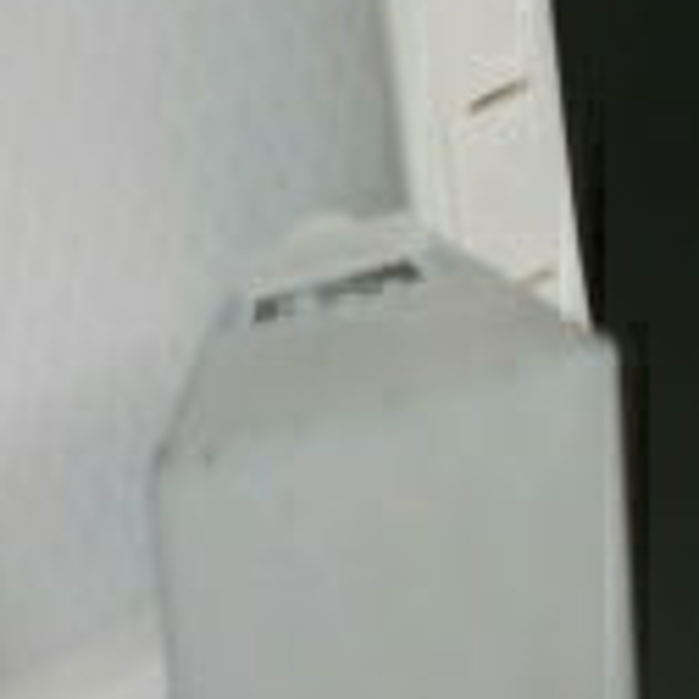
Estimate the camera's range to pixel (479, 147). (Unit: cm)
15.5

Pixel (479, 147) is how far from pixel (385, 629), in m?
0.098

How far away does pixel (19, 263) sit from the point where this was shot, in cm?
18.0

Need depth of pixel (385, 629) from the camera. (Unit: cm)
6.5

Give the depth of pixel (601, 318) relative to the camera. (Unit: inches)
7.3

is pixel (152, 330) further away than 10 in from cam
No

